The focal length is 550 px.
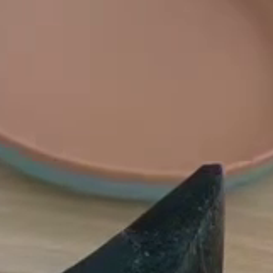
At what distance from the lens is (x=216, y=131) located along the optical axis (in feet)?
0.79

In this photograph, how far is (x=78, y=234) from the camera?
0.659 ft

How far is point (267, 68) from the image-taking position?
0.27 m

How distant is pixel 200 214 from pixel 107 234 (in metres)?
0.12

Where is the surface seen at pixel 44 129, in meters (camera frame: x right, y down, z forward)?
(-0.034, -0.003, 0.225)

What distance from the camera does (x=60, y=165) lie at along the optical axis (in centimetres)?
19.0

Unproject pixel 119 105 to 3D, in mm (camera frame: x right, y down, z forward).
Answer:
(-6, -13, 241)

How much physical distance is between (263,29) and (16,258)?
164mm

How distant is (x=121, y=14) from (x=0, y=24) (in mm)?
56

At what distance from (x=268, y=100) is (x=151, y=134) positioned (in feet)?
0.20

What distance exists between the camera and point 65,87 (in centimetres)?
24.2

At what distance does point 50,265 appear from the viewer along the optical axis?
0.632 feet

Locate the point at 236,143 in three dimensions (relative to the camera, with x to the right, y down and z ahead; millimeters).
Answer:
(43, 3, 234)

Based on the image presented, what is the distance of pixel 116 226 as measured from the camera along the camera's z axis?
0.671 feet

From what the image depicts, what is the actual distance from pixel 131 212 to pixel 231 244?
0.128ft

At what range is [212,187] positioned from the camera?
94 mm

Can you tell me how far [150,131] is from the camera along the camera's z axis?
0.23 m
